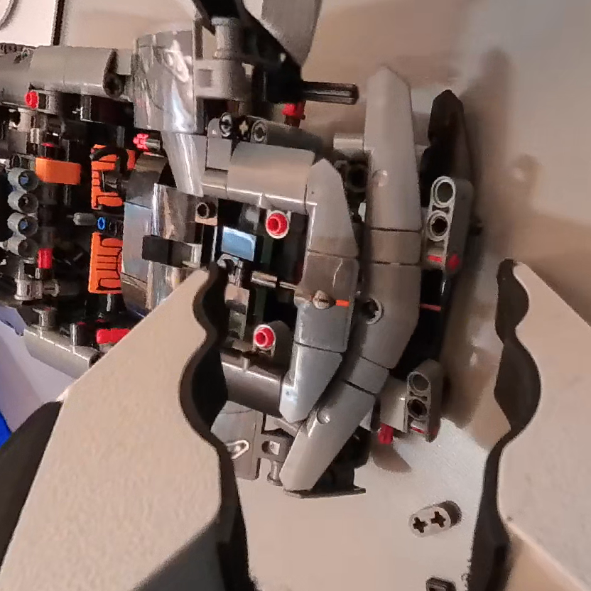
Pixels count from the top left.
From where the picture was taken, the surface at (x=18, y=91) is about 9.1 inches away.
The surface at (x=507, y=1) appears at a camera distance of 5.7 inches.
The surface at (x=560, y=133) has a depth from the camera of 5.3 inches.
